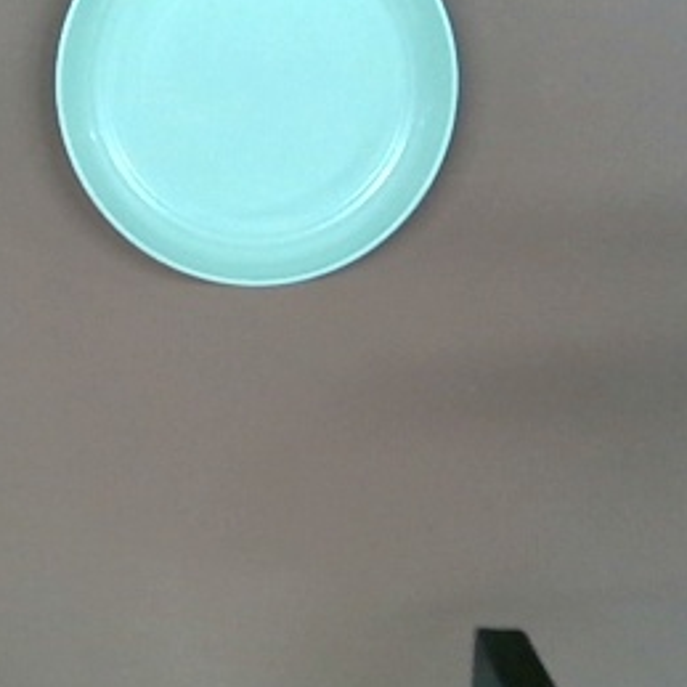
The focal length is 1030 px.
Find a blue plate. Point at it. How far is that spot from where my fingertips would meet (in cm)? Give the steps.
Where the fingertips would meet: pixel (180, 651), depth ≈ 16.4 cm
Blue plate: pixel (255, 46), depth ≈ 52.0 cm
Ahead = object depth − fingertip depth = 52.0 − 16.4 = 35.6 cm
Right of the fingertips ≈ 1.5 cm
Down from the fingertips ≈ -17.7 cm
Total distance = √(ahead² + right² + down²) = √(35.6² + 1.5² + (-17.7)²) = 39.8 cm
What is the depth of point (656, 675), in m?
0.63
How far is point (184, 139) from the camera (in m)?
0.53
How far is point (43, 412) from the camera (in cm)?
57.8
